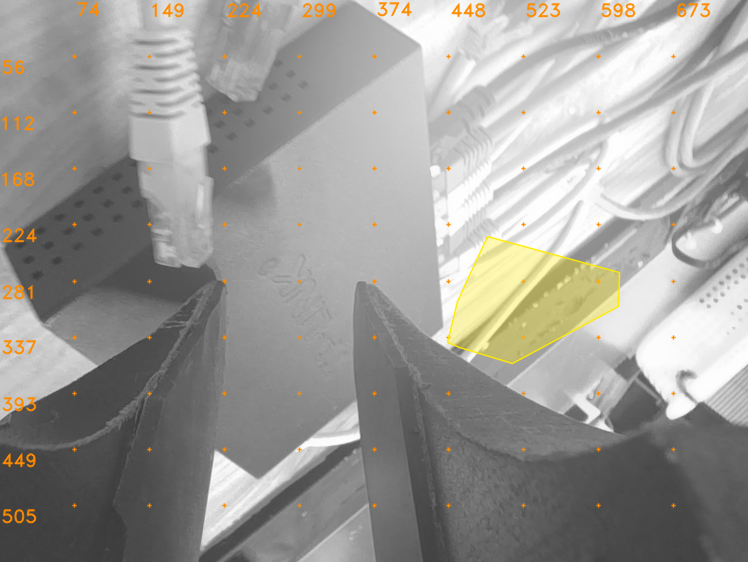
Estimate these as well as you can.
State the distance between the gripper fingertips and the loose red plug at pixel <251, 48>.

58 millimeters

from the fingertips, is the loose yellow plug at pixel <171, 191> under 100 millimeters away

yes

